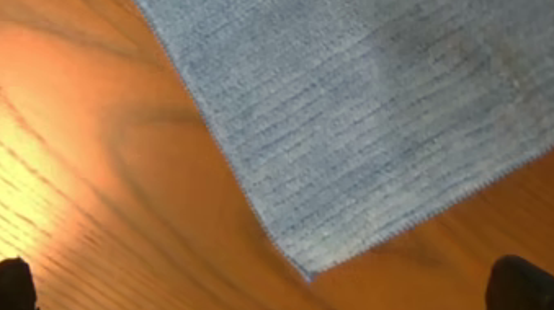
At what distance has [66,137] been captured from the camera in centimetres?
28.3

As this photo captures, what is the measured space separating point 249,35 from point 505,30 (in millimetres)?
137

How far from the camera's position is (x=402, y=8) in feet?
0.912

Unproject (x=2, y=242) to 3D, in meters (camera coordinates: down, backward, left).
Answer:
(0.048, -0.293, 0.153)

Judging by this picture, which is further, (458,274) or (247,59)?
(458,274)

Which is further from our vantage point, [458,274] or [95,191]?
[458,274]

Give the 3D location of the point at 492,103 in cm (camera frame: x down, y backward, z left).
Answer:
(-2.8, -29.0, -11.6)

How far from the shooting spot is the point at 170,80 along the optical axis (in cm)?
28.0

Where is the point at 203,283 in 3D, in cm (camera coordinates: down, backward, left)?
(7.1, -30.5, 4.2)

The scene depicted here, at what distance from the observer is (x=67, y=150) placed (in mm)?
285

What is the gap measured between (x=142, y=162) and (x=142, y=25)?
0.243ft

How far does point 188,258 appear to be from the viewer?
0.301 m

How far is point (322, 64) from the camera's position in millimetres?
282

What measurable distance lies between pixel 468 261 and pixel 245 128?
14.7 centimetres

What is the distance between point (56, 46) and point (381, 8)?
0.174m

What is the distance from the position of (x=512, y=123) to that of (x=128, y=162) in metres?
0.210

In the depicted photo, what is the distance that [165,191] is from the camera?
293mm

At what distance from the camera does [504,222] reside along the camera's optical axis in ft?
1.007

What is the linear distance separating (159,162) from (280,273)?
0.092 metres

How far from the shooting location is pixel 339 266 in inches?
12.10
